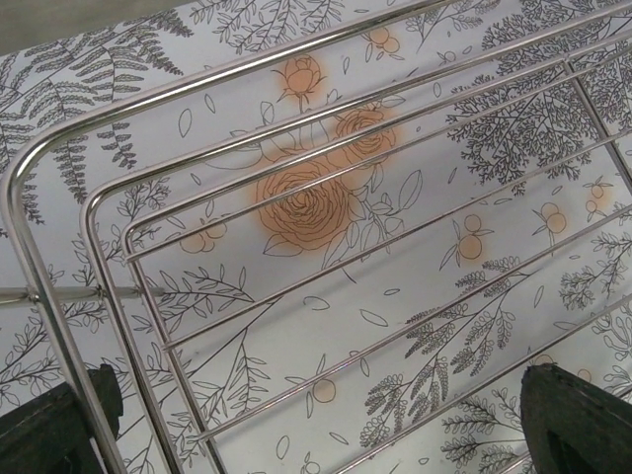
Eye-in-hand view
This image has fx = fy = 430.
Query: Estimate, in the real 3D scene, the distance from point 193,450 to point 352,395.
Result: 63 mm.
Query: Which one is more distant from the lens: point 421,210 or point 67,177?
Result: Point 421,210.
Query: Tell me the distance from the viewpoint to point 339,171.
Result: 185 mm.
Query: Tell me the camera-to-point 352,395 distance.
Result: 169 mm.
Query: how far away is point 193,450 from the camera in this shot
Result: 154 mm.
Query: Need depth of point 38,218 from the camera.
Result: 157 mm.
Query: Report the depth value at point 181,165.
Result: 171 mm.
